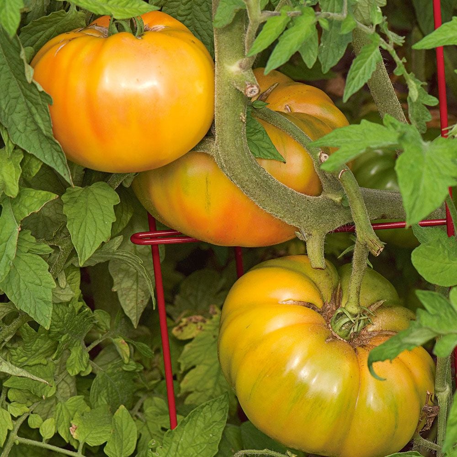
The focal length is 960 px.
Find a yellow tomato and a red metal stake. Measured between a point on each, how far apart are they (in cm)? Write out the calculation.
Yellow tomato: pixel (127, 93), depth: about 49.5 cm
Red metal stake: pixel (164, 326), depth: about 62.2 cm
Difference in the image plane: about 13.3 cm
Depth difference = 62.2 - 49.5 = 12.7 cm
Total distance = sqrt(difference in the image plane^2 + depth difference^2) = sqrt(13.3^2 + 12.7^2) = 18.4 cm
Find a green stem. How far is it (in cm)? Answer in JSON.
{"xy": [443, 395], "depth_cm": 56.1}
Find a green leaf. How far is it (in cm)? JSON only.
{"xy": [134, 275], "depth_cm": 63.4}
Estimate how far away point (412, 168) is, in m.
0.420
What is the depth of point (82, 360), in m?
0.619
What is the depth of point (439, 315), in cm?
44.2
